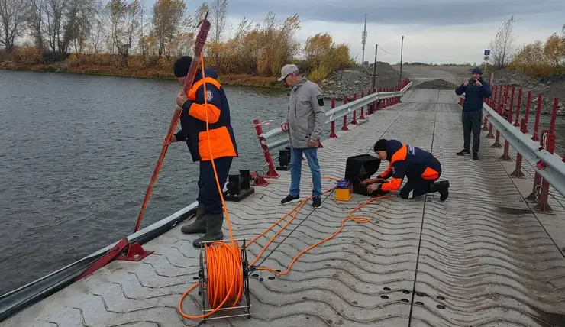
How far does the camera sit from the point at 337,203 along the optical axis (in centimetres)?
683

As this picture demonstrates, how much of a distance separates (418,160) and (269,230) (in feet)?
8.10

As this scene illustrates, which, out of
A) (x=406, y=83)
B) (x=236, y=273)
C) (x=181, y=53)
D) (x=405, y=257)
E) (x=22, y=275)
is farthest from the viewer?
(x=181, y=53)

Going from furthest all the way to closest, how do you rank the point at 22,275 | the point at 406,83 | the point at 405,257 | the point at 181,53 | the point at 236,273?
1. the point at 181,53
2. the point at 406,83
3. the point at 22,275
4. the point at 405,257
5. the point at 236,273

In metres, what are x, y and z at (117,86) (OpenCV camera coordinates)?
(-15.22, -7.10, 43.59)

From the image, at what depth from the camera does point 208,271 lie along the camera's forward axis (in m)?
3.57

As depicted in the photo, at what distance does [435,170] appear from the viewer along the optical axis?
6.82m

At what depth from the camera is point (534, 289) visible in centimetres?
418

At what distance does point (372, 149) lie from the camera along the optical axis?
11.2 m

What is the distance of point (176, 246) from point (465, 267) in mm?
3024

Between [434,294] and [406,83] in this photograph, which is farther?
[406,83]

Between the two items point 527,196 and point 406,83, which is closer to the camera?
point 527,196

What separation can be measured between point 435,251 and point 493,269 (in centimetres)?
63

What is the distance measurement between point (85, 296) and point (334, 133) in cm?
1001

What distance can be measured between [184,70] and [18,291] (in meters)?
2.55

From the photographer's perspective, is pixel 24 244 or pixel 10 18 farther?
pixel 10 18

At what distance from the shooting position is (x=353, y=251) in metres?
4.97

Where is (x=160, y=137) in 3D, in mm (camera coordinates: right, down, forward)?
(-4563, -987, 17656)

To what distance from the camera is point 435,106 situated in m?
25.1

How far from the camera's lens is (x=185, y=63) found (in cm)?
484

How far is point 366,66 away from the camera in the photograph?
61062 mm

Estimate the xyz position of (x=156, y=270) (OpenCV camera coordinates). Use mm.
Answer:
(-1219, 1034, 4574)

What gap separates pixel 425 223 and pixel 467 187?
2.27 metres
